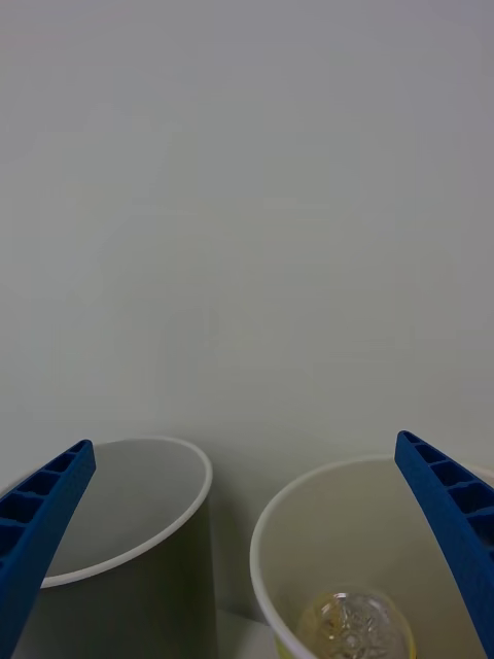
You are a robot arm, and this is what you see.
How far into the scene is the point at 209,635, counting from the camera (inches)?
14.4 inches

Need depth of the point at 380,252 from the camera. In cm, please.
32.1 centimetres

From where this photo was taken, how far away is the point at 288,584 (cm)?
29.5 centimetres

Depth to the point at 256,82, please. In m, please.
0.333 metres

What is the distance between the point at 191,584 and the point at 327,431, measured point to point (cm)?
17.2 centimetres

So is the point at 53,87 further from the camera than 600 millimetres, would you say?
nope

